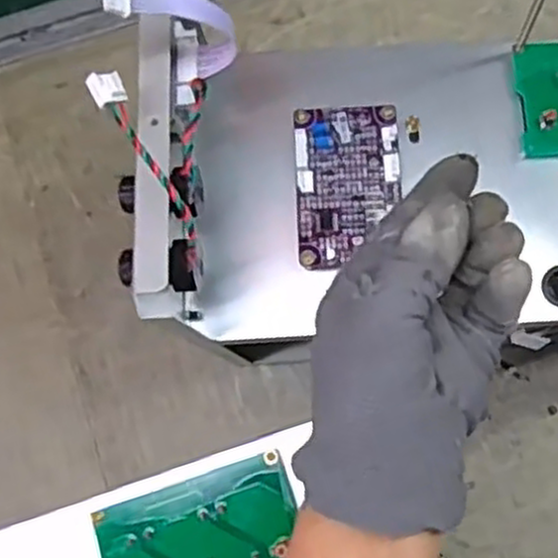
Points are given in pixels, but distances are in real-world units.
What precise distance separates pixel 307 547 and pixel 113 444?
36.6 cm

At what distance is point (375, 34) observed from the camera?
659 mm

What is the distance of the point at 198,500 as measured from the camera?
0.42 meters

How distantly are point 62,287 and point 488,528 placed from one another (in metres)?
0.39

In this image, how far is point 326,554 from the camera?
27.8cm

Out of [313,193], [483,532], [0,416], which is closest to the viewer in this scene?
[313,193]

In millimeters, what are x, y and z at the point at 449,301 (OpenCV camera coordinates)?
(75, 10, 327)

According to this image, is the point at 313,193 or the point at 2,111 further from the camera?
the point at 2,111

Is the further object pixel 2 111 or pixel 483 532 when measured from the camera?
pixel 2 111

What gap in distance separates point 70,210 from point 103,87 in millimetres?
351

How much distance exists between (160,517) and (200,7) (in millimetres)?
260

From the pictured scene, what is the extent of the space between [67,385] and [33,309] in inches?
2.68

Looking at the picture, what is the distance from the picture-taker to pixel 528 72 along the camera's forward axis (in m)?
0.44

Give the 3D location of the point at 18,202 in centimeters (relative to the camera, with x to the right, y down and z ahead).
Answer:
(-21.4, -6.4, 66.4)

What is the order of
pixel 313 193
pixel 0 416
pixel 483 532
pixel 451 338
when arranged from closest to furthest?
1. pixel 451 338
2. pixel 313 193
3. pixel 483 532
4. pixel 0 416

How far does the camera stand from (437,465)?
0.891 feet

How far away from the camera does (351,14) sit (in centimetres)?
66.3

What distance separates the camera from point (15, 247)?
2.155 ft

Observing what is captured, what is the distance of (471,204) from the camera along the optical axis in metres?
0.30

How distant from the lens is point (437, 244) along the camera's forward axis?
293 millimetres

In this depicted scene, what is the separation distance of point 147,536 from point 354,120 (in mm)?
254

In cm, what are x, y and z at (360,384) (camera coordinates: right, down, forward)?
(3.0, 3.8, 27.6)
